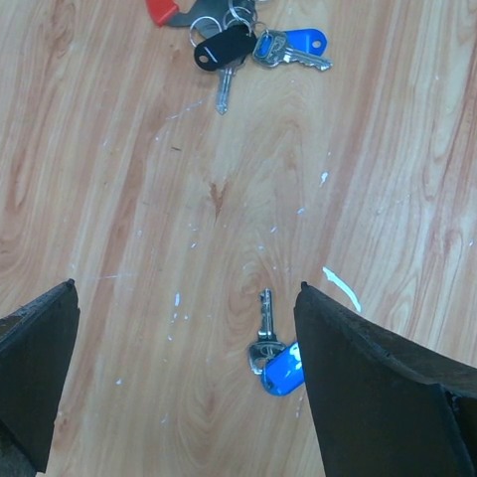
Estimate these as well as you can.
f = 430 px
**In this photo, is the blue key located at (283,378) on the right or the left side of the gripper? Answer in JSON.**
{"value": "right"}

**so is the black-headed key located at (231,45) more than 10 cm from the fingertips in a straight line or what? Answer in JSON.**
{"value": true}

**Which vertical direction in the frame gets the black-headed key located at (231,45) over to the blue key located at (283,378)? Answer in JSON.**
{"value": "down"}

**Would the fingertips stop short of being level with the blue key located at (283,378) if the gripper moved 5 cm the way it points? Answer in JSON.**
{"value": false}

